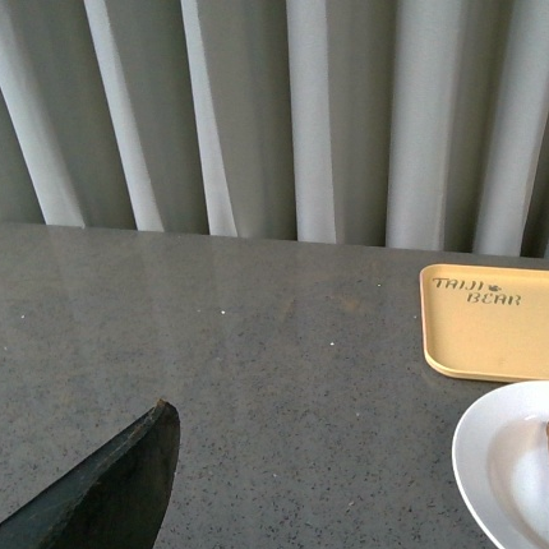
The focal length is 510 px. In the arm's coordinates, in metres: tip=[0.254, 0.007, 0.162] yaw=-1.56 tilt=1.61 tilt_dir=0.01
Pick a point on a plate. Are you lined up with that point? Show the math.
Plate: at (501, 461)
Where the gripper would land if lowered straight down: below the image
Error right in the image ≈ 0.127 m
Error up in the image ≈ 0.212 m
Image right, in the arm's axes = (cos(yaw), sin(yaw)) = (cos(-1.56), sin(-1.56)) = (0.011, -1.000)
Image up, in the arm's axes = (-sin(yaw), cos(yaw)) = (1.000, 0.011)
Move = error right * image right + error up * image up = 0.127 * (0.011, -1.000) + 0.212 * (1.000, 0.011) = (0.213, -0.125) m
New position = tip + move = (0.254, 0.007) + (0.213, -0.125) = (0.467, -0.118) m
Distance to move = sqrt(0.213^2 + (-0.125)^2) = 0.247 m
Lined up (within 0.02 m)? 0.247 >= 0.02, so no
